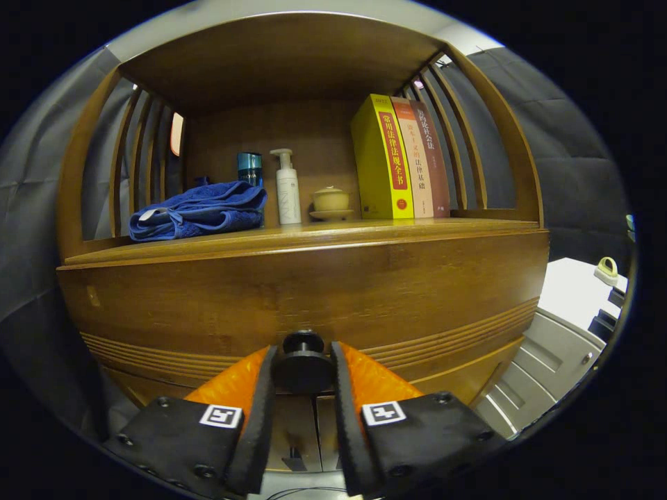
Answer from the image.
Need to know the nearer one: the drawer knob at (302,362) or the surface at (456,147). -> the drawer knob at (302,362)
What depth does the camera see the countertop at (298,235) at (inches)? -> 5.6 in
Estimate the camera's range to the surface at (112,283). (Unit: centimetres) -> 11.6 cm
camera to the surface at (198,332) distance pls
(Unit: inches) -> 5.2 in
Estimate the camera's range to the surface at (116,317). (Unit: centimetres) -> 11.8 cm
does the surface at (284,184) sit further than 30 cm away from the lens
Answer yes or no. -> yes
